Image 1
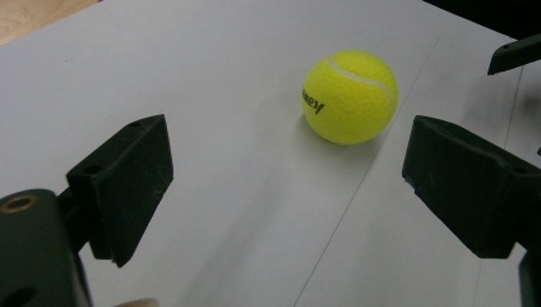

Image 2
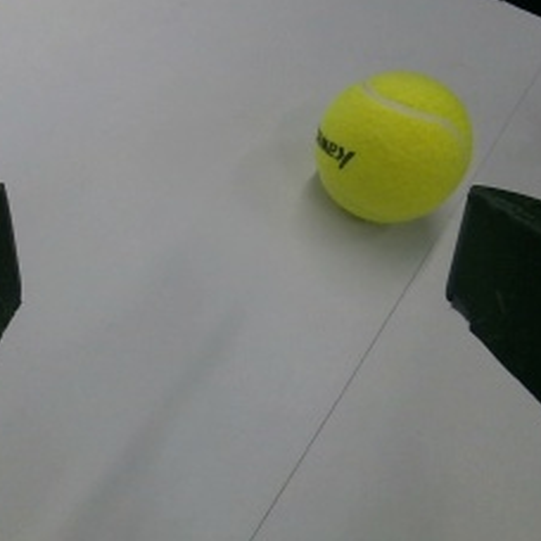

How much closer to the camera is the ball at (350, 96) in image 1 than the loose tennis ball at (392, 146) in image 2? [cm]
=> 3.2 cm
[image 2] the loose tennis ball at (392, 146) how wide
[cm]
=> 6.2 cm
